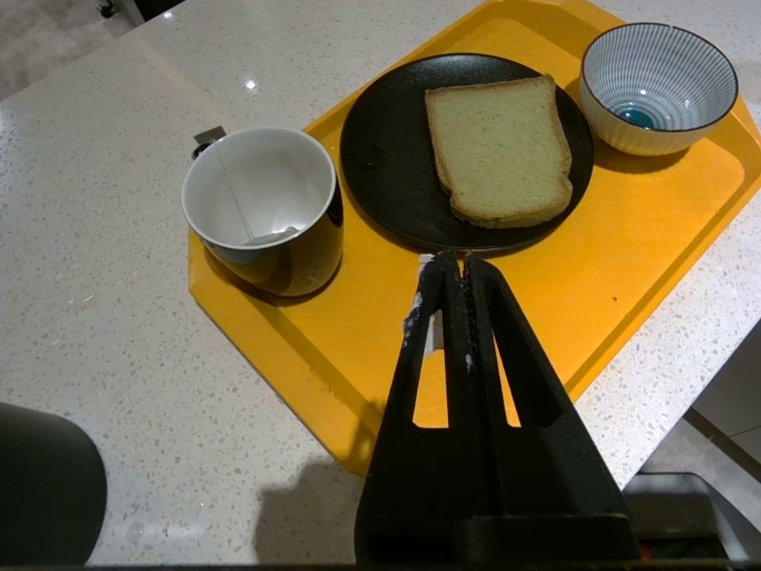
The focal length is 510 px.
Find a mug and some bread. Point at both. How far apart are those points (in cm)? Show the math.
Mug: pixel (262, 195), depth ≈ 35.5 cm
Bread: pixel (502, 153), depth ≈ 40.2 cm
Gap across the image ≈ 17.9 cm
Depth gap = 40.2 − 35.5 = 4.7 cm
Distance = √(gap across the image² + depth gap²) = √(17.9² + 4.7²) = 18.5 cm
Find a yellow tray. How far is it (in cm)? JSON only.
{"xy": [660, 203], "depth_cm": 40.7}
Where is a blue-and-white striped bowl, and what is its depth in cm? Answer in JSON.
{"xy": [656, 74], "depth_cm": 42.7}
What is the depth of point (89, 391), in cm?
35.1
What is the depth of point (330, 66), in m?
0.482
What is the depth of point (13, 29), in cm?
170.5
